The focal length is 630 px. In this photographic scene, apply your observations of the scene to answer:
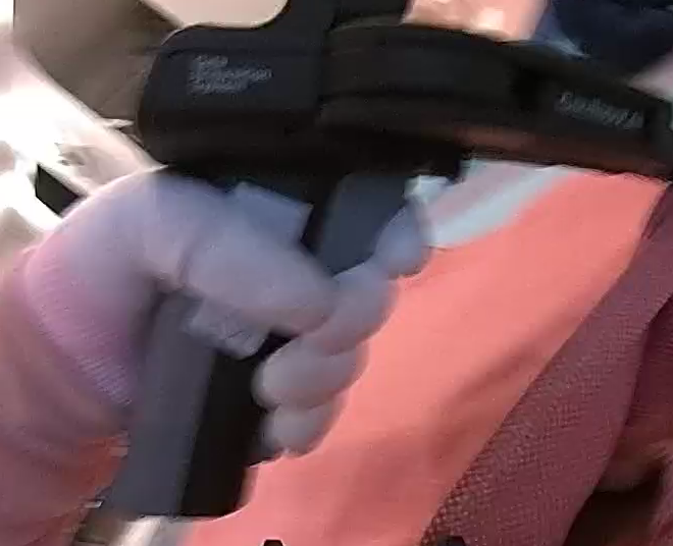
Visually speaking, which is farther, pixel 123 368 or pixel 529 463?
pixel 123 368

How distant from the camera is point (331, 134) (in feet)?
0.450

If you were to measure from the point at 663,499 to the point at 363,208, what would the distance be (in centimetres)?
10.6

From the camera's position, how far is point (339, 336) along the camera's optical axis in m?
0.166

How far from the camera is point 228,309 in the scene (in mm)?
159

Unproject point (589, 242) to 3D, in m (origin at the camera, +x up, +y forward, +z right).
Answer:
(0.018, 0.283, 0.119)

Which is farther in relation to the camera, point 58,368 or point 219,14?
point 219,14

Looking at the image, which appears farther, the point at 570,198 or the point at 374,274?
the point at 570,198

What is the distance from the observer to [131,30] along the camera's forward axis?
372.3 cm

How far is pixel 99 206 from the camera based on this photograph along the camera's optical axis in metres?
0.168

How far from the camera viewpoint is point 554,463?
12.9cm

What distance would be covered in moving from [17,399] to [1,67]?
356.0 cm

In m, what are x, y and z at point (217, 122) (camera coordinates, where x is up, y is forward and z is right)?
(0.033, 0.134, -0.026)

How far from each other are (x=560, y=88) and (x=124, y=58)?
13.885 ft

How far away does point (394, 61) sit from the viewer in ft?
0.403

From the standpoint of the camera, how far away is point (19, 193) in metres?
4.428

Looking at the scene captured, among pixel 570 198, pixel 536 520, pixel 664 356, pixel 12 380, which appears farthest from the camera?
pixel 570 198

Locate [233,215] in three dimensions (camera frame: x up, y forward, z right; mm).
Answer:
(15, 156, -26)

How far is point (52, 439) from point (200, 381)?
0.199ft

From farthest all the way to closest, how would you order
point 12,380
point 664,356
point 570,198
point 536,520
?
point 570,198 > point 12,380 > point 664,356 > point 536,520

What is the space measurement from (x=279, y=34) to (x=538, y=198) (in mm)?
287

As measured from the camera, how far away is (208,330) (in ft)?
0.547
